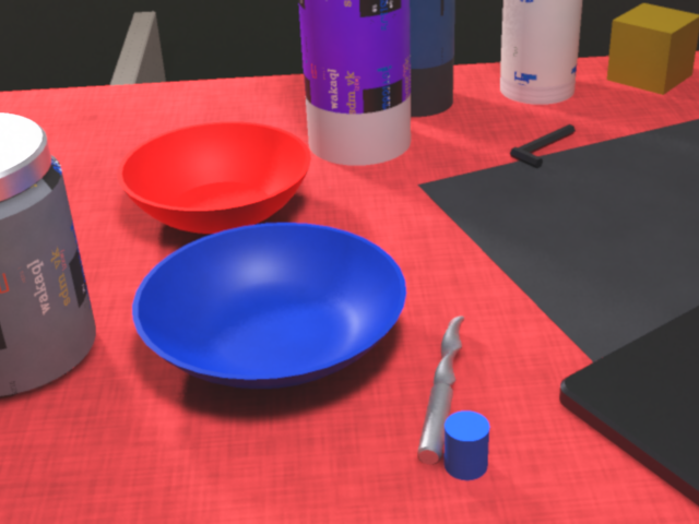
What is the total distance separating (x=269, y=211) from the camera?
2.083 ft

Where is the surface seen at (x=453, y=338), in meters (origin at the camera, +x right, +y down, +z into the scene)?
(0.055, 0.041, 0.541)

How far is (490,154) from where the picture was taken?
0.73 m

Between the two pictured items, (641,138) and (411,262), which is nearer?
(411,262)

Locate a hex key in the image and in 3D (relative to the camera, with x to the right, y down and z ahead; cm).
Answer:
(538, 144), at (13.6, -8.5, 73.3)

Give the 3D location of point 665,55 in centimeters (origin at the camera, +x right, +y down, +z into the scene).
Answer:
(24.7, -16.2, 79.3)

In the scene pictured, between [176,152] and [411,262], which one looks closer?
[411,262]

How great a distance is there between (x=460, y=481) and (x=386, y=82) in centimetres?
32.6

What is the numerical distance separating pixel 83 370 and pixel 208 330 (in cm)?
6.9

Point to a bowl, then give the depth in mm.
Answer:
(269, 304), 582 mm

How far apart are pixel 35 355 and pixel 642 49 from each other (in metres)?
0.53

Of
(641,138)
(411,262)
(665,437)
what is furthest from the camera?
(641,138)

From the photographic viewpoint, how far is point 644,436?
1.529 feet

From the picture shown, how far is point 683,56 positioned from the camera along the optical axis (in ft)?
2.67

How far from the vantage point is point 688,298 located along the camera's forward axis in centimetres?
57.5

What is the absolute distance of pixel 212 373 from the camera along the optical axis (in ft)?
1.60

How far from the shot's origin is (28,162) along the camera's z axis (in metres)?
0.48

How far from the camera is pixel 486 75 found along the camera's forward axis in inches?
33.71

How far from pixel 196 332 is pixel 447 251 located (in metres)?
0.17
